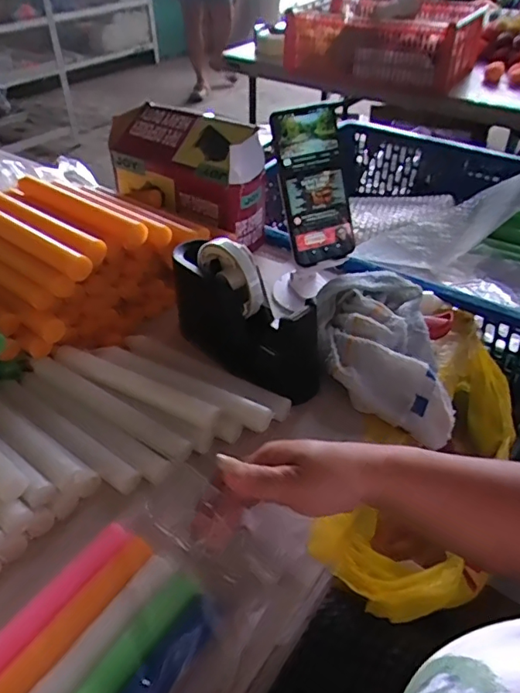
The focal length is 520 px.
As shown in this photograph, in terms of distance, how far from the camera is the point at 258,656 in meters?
0.351

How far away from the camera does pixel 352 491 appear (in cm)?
34.8

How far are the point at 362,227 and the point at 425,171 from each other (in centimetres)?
25.8

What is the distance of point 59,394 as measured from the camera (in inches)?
19.89

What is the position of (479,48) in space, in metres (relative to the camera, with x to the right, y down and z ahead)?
(0.578, -0.787, 1.381)

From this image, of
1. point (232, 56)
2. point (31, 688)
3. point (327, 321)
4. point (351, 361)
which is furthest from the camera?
point (232, 56)

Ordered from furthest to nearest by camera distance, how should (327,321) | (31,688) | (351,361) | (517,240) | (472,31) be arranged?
(472,31) > (517,240) > (327,321) > (351,361) > (31,688)

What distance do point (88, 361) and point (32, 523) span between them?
164 mm

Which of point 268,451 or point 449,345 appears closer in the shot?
point 268,451

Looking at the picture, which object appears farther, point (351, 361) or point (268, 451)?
point (351, 361)

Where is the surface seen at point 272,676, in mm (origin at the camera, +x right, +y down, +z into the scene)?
(9, 225, 357)

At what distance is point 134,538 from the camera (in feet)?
1.264

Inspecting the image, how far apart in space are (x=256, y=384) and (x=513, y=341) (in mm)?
388

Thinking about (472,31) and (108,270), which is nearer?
(108,270)

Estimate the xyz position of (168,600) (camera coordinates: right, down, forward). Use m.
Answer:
(-0.061, 0.170, 0.350)

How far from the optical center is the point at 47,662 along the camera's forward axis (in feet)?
1.092

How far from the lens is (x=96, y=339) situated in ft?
1.879

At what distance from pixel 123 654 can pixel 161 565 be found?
5.7 centimetres

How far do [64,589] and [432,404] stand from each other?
1.130 ft

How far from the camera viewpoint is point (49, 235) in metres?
0.504

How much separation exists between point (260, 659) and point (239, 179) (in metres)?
0.512

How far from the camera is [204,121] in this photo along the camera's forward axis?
2.308 feet

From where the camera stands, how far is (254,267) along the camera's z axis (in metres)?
0.494
